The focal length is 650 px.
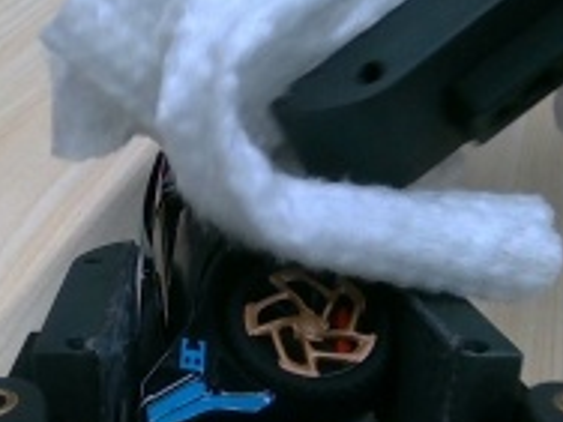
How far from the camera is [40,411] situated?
0.062 metres

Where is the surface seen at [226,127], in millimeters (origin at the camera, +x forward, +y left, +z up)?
(79, 7, 10)

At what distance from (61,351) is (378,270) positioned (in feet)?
0.128

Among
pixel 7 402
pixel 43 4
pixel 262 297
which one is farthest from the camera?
pixel 43 4

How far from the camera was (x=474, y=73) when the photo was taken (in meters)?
0.090

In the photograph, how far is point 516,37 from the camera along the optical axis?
0.298 feet

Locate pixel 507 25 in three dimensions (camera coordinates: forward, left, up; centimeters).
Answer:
(8.9, -2.8, 2.3)

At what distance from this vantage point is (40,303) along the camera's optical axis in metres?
0.155

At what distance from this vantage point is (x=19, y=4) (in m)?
0.256

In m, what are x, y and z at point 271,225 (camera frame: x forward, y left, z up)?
(0.083, 0.002, -0.002)

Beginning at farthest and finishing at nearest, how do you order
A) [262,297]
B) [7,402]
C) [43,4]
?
[43,4] > [262,297] > [7,402]

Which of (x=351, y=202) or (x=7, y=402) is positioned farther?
(x=351, y=202)

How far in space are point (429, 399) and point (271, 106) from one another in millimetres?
42

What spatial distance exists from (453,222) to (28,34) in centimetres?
20.4

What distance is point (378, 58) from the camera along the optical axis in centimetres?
8.7

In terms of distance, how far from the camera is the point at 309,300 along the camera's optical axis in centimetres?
8.5

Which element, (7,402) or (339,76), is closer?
(7,402)

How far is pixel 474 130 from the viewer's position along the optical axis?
0.091m

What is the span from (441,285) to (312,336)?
1.7 centimetres

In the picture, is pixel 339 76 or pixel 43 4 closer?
pixel 339 76

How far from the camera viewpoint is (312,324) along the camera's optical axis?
82 millimetres

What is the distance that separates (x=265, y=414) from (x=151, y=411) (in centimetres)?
1.4

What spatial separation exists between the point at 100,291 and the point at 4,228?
0.106m
